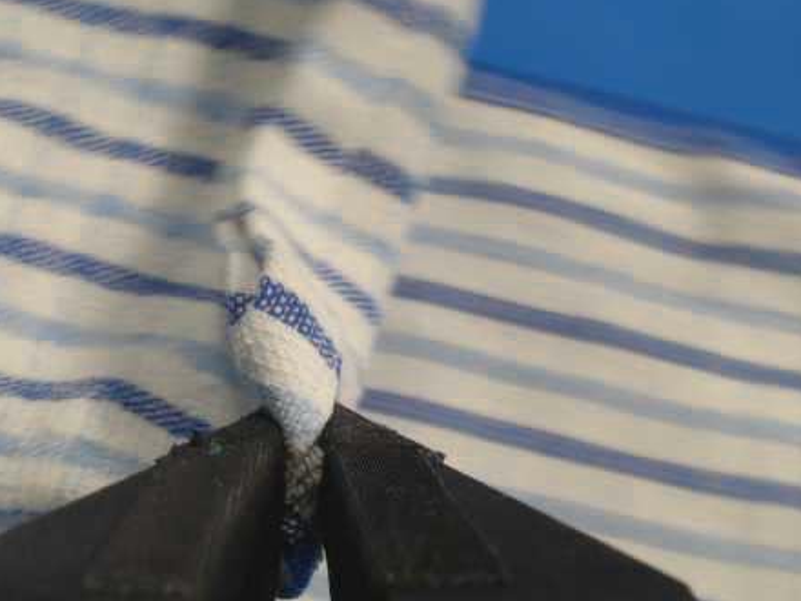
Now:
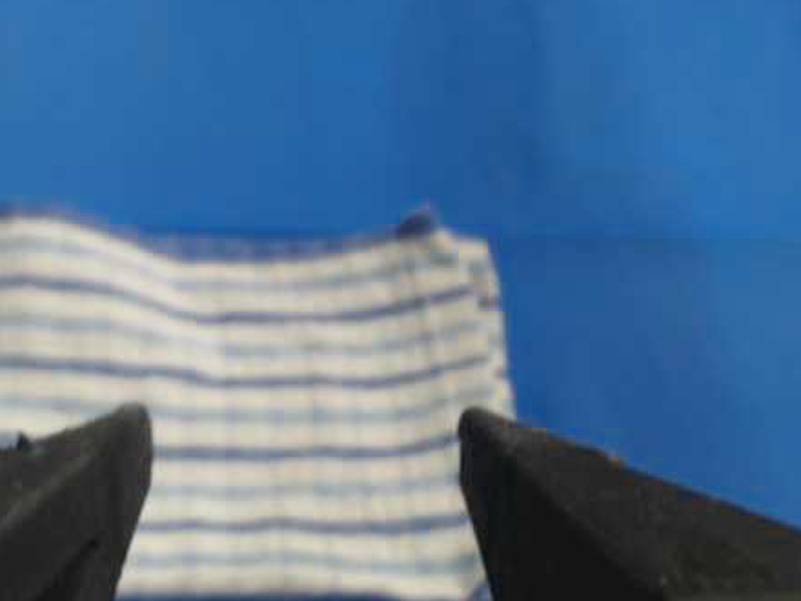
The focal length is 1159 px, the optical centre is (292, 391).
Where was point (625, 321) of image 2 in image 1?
out of view
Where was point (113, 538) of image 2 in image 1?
on the gripper
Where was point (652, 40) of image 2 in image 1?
out of view
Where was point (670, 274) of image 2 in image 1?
out of view
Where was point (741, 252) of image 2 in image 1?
out of view
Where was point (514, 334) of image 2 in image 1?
out of view
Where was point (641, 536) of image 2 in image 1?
on the gripper
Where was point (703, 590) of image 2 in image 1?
on the gripper
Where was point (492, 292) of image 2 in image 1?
out of view
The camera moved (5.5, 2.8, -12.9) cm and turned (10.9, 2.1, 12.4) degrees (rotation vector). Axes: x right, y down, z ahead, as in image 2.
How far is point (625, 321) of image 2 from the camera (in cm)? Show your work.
Match in image 1: out of view, so can't triangulate
Depth ≈ 39.4 cm
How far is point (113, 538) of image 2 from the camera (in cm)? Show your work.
Match in image 1: it moves with the camera, so can't triangulate
Depth ≈ 14.8 cm
